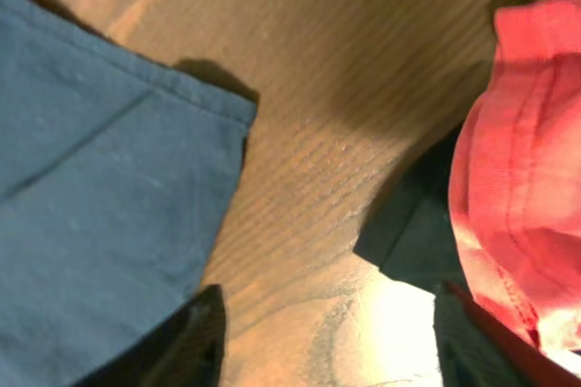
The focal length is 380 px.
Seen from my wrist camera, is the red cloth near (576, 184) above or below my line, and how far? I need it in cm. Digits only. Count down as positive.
-2.1
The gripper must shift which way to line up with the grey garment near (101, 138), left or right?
left
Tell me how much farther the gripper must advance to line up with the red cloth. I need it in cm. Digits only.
3.3
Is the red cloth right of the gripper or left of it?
right
